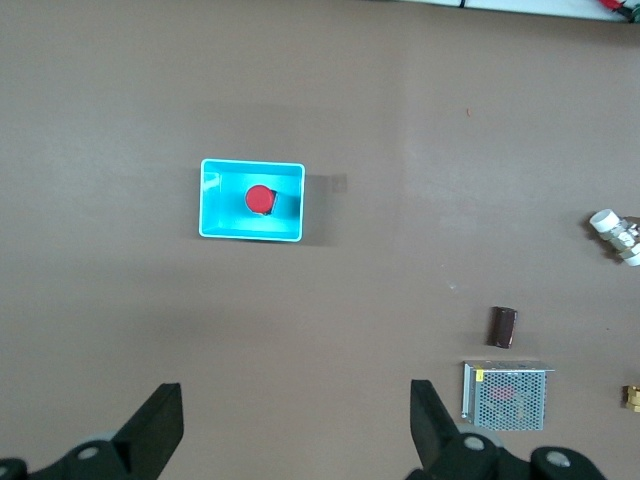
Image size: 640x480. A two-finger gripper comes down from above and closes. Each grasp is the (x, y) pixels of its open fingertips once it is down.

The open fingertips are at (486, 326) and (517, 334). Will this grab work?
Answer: Yes

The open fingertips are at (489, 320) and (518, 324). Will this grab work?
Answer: Yes

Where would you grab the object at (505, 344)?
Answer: [[490, 325], [515, 329]]

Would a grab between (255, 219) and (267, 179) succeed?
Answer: Yes

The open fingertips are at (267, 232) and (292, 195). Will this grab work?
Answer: No

